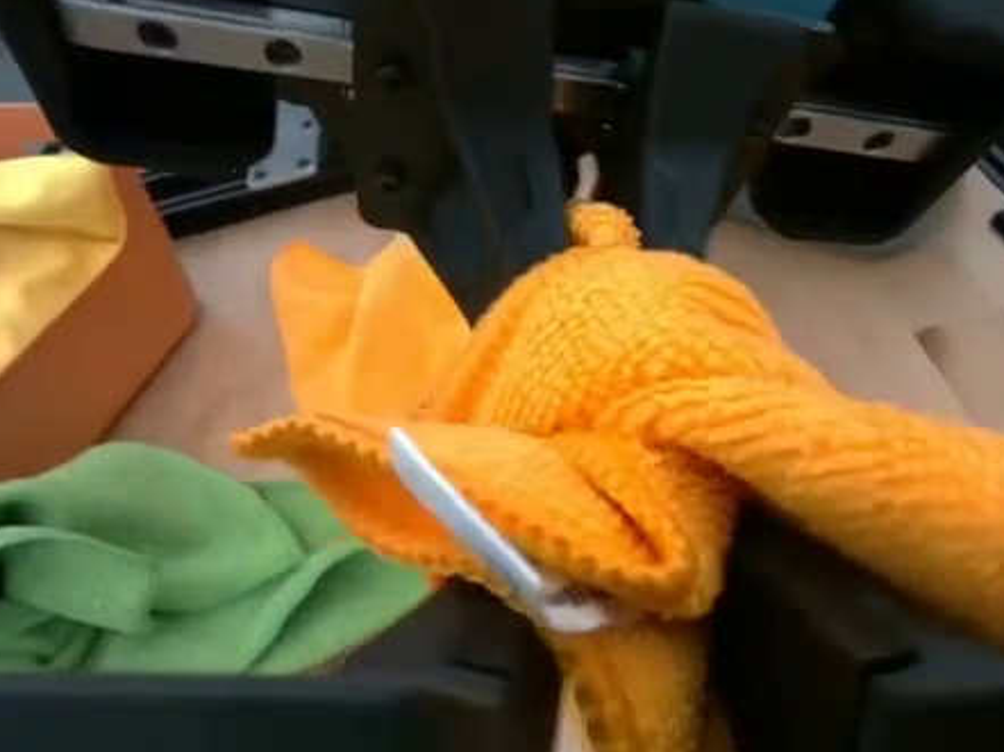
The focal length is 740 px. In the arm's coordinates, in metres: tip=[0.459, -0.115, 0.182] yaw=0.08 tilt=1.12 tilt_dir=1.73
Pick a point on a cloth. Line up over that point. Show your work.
Cloth: pixel (625, 407)
Where the gripper would land: below the image
Gap right in the image ≈ 0.002 m
Gap up in the image ≈ -0.002 m
Image right, in the arm's axes = (cos(yaw), sin(yaw)) = (cos(0.08), sin(0.08)) = (0.997, 0.080)
Image up, in the arm's axes = (-sin(yaw), cos(yaw)) = (-0.080, 0.997)
Move = gap right · image right + gap up · image up = 0.002 · (0.997, 0.080) + (-0.002) · (-0.080, 0.997) = (0.002, -0.002) m
New position = tip + move = (0.459, -0.115) + (0.002, -0.002) = (0.461, -0.117) m
Length of the move = √(0.002² + (-0.002)²) = 0.003 m
Lined up to begin with (within 0.02 m)? 0.003 < 0.02, so yes
